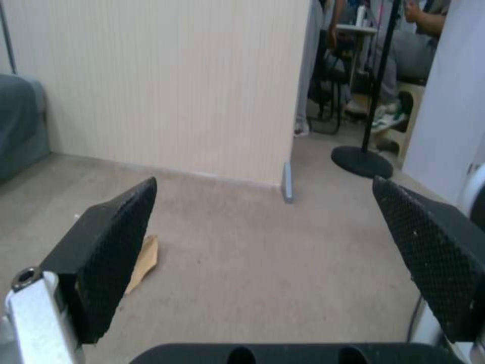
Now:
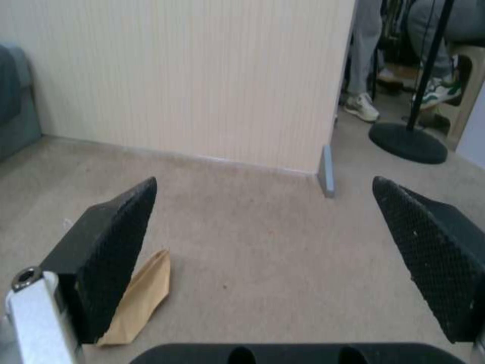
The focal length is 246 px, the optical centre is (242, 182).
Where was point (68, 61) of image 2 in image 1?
[76, 93]
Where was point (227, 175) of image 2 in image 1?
[206, 186]
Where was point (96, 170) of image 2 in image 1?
[97, 181]
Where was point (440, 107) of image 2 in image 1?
[391, 133]
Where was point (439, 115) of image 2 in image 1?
[392, 140]
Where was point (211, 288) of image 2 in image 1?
[189, 262]
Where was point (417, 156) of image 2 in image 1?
[367, 173]
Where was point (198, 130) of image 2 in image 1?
[183, 149]
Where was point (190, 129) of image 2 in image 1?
[176, 148]
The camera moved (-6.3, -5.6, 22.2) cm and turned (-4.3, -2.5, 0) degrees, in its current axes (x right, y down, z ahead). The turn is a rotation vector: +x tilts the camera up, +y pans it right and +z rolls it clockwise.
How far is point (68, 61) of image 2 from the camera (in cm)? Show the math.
Same point in image 1: (76, 93)
Lens distortion: small, but non-square pixels can throw off triangulation
Depth by eye ≈ 95.1 cm
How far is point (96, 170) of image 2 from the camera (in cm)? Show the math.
Same point in image 1: (97, 181)
Lens distortion: small
Without the rotation = (97, 181) rotated by (4.3, 2.5, 0) degrees = (111, 163)
Shift in x = 111 - 96 = 15 px
Pixels from centre = 111 - 242 = -131 px
Depth = (focal length * move right - pixels from centre * move ahead) / shift = (246 * (-6.3) - (-131) * 22.2) / 15 = (-1549.8 - (-2908.2)) / 15 = 1358.4 / 15 = 90.6 cm
